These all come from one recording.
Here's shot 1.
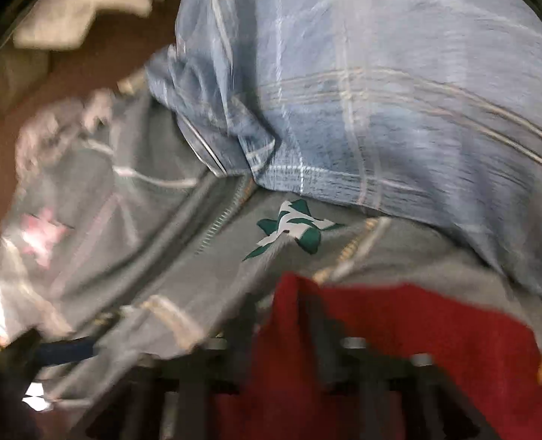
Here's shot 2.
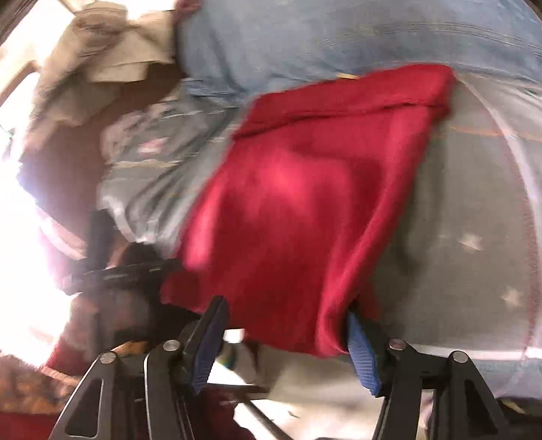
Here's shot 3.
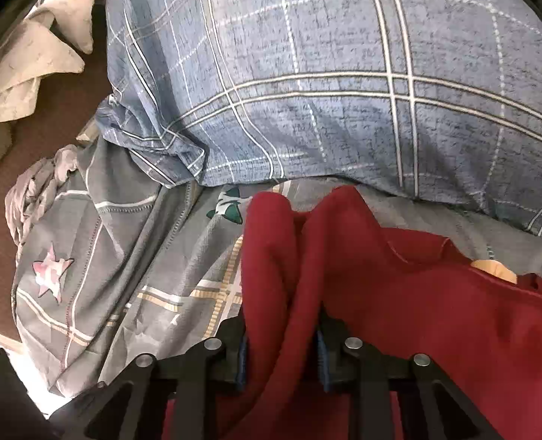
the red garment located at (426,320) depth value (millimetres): 102
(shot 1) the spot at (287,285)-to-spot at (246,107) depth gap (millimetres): 73
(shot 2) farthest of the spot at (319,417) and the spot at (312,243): spot at (319,417)
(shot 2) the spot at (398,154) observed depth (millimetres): 186
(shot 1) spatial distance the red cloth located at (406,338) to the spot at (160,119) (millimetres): 306
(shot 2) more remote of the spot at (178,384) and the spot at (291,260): spot at (291,260)
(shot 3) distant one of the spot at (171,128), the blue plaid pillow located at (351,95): spot at (171,128)
